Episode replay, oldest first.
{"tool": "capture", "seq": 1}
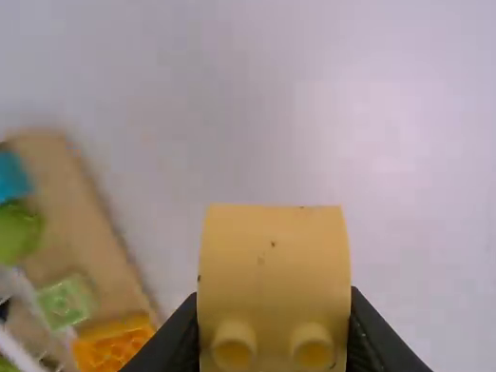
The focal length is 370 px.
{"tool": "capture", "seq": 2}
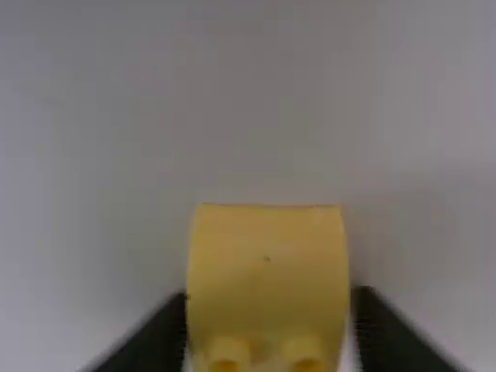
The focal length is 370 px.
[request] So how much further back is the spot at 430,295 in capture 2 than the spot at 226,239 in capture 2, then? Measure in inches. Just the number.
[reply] 0.8
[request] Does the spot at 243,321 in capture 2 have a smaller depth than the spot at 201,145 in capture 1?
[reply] Yes
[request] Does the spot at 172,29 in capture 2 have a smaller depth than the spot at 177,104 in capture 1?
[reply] Yes
